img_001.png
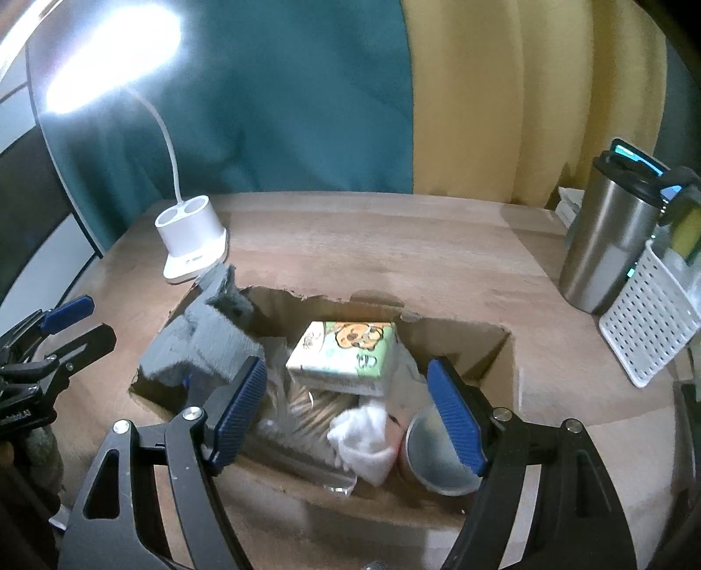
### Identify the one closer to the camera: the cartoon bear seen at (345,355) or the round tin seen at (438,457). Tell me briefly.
The round tin, by the look of it.

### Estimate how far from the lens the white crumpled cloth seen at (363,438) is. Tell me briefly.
Around 5.4 in.

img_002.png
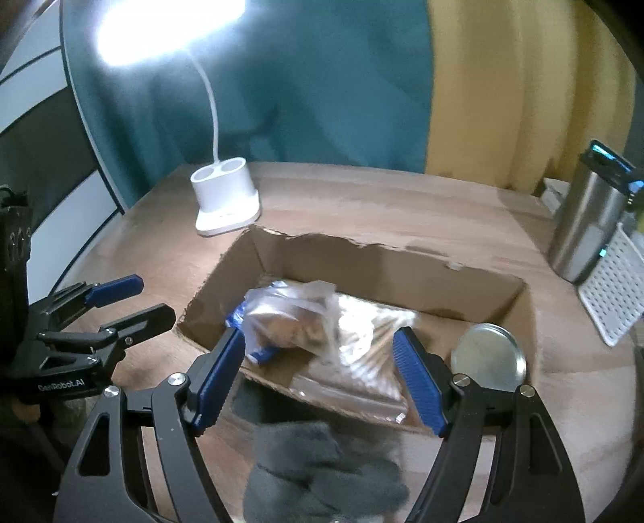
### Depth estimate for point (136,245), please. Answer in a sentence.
I'd estimate 13.9 in.

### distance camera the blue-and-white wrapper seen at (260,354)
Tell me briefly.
About 7.3 in from the camera.

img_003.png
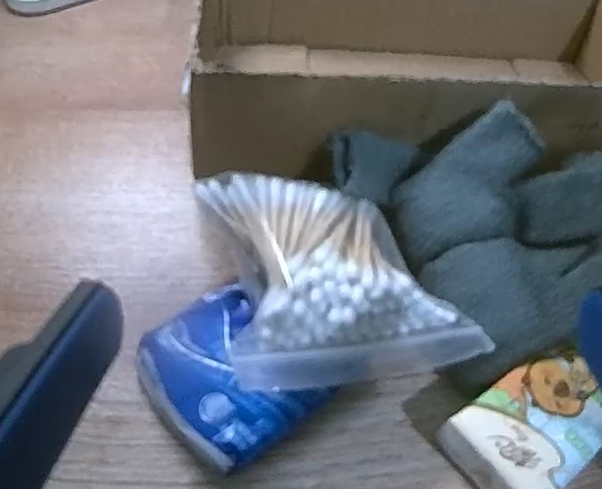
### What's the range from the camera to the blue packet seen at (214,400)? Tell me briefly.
6.8 in from the camera.

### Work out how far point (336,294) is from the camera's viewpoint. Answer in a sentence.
It's roughly 6.7 in from the lens.

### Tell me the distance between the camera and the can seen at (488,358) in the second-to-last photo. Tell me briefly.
Close to 4.6 in.

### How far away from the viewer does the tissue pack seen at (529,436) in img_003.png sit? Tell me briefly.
6.6 in.

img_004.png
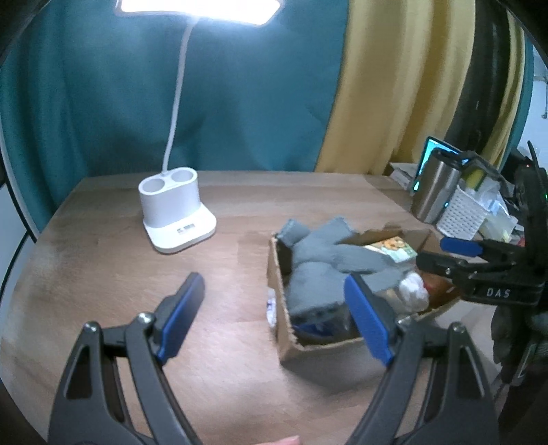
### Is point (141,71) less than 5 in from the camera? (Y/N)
N

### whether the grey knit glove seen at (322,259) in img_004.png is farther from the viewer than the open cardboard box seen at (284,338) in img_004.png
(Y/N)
Y

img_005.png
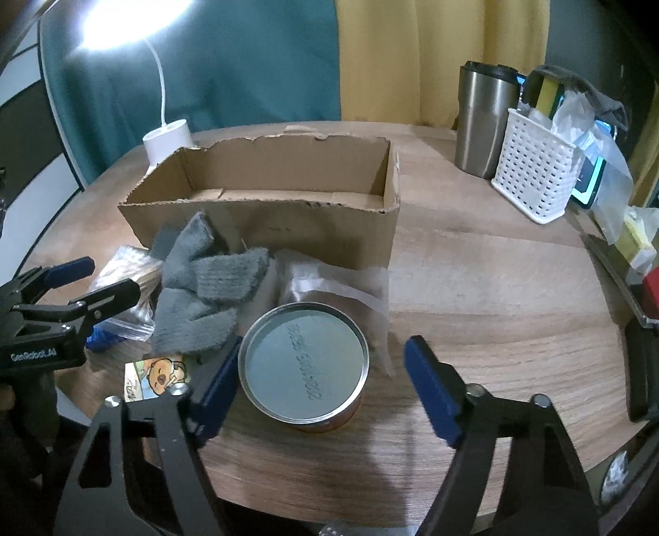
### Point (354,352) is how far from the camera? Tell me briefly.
About 4.0 in from the camera.

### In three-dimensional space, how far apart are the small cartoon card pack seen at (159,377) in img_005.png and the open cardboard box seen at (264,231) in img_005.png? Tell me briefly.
About 4.9 in apart.

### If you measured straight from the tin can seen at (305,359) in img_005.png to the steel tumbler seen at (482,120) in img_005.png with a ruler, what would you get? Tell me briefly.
Somewhere around 13.3 in.

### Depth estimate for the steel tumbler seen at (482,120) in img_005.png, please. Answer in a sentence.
It's 9.4 in away.

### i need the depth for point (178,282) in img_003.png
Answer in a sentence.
I'd estimate 8.7 in.

